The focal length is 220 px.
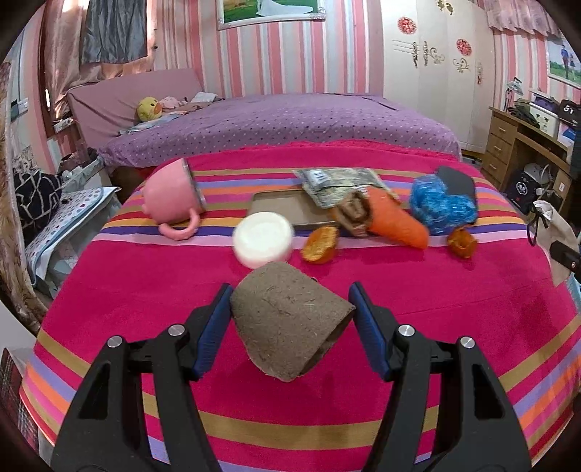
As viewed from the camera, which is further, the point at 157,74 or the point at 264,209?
the point at 157,74

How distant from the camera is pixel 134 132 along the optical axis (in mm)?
1123

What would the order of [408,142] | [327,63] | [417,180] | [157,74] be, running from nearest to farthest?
[417,180], [408,142], [157,74], [327,63]

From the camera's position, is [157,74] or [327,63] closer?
[157,74]

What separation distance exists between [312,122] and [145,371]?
1.00 m

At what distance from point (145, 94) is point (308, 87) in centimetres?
187.2

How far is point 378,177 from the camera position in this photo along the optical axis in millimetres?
326

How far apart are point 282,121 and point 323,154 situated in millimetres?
649

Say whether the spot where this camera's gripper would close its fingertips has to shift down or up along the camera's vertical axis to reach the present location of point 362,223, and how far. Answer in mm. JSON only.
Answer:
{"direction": "up", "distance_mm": 42}

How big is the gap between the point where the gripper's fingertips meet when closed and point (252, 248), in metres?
0.08

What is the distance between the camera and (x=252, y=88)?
241.4cm

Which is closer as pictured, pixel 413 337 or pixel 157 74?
pixel 413 337

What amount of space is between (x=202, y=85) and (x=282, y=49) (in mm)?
1155

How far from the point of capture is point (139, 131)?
3.650 feet

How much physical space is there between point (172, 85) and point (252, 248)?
8.421 ft

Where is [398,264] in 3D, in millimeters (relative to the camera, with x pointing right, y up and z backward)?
(104, -32, -198)

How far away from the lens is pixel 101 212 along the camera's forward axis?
0.50 meters

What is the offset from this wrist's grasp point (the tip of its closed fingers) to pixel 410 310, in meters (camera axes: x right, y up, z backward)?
(0.099, -0.031, -0.027)

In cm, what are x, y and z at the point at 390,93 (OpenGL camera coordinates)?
(101.6, 139.5, -179.6)

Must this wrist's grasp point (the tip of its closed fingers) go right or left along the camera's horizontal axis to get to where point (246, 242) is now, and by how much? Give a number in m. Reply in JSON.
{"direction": "left", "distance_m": 0.041}

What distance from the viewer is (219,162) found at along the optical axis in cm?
37.8

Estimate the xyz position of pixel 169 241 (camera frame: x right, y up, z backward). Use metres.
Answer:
(-0.142, -0.013, -0.238)

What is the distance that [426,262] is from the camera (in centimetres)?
19.6

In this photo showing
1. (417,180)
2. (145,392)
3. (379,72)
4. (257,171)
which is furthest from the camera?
(379,72)

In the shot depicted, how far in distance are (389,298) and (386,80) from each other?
2362mm

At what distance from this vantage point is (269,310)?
0.10 meters

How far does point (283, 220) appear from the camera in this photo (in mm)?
225
